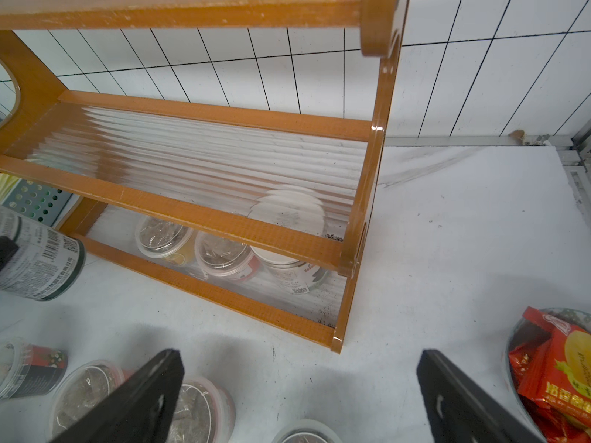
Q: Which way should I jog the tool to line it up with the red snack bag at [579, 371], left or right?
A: Right.
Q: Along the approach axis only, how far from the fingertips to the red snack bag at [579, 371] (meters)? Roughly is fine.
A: Roughly 0.07 meters.
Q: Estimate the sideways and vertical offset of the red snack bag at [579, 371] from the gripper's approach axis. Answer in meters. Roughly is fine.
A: 0.23 meters right, then 0.10 meters down.
